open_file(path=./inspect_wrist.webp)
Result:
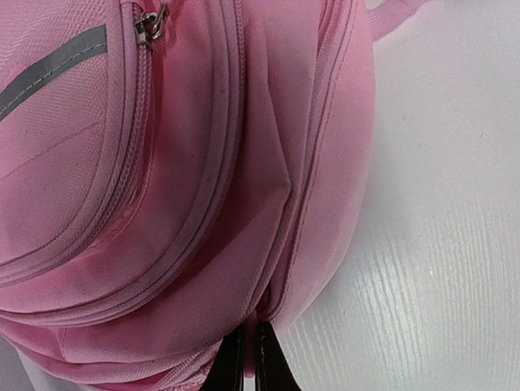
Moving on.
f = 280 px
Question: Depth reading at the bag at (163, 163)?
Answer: 5.1 inches

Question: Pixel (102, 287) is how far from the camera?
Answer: 4.5 inches

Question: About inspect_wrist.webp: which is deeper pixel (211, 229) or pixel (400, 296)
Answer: Pixel (400, 296)

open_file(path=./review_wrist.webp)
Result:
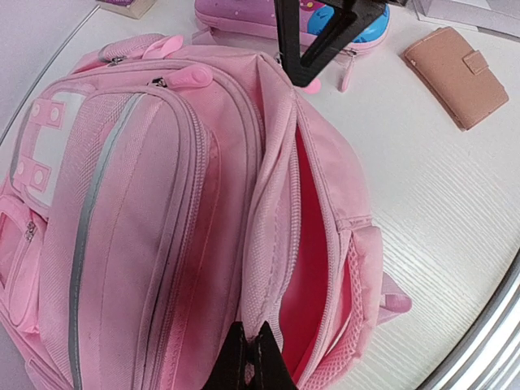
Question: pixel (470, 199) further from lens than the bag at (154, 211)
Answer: Yes

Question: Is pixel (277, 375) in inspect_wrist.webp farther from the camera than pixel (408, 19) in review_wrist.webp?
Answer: No

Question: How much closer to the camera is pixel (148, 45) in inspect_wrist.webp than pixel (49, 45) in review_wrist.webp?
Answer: 10.2 inches

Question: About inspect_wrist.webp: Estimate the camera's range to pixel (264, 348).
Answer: 2.9 inches

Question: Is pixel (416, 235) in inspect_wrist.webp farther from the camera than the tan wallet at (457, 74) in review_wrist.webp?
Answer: No

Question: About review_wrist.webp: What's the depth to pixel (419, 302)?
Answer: 8.1 inches

